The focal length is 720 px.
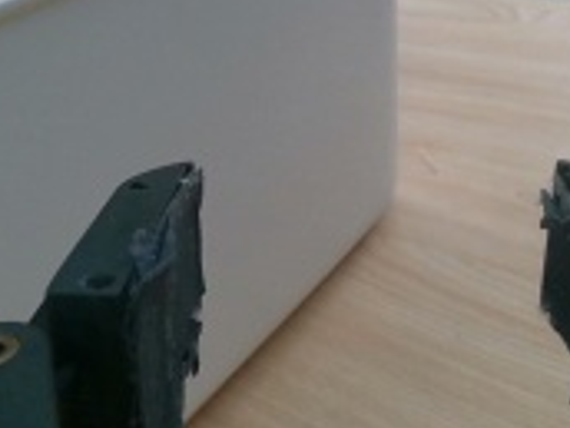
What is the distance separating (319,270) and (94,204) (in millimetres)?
114

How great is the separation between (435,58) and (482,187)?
0.13m

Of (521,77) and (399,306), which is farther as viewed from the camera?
(521,77)

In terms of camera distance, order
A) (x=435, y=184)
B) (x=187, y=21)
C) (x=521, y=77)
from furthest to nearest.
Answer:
1. (x=521, y=77)
2. (x=435, y=184)
3. (x=187, y=21)

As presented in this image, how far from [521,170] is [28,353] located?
28.4cm

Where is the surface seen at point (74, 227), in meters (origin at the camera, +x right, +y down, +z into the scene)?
(-0.049, 0.003, 0.171)

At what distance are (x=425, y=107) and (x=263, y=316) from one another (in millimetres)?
175

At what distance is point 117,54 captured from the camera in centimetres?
16.4

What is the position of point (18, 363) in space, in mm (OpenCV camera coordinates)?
(-24, 13, 66)

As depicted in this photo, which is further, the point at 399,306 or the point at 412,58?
the point at 412,58

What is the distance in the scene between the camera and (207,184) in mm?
201

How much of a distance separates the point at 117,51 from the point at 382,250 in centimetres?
15.8

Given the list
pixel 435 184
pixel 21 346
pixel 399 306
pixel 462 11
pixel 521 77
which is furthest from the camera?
pixel 462 11

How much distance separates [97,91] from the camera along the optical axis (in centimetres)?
16.3

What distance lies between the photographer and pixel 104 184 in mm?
174

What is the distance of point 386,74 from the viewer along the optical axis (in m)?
0.26

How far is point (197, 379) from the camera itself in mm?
227

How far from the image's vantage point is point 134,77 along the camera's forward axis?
169mm

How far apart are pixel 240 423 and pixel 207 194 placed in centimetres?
8.0

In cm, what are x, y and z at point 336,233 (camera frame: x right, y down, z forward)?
(1.9, 0.7, 27.1)

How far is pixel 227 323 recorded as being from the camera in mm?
231

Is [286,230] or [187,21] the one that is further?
[286,230]

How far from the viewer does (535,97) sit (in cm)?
36.5
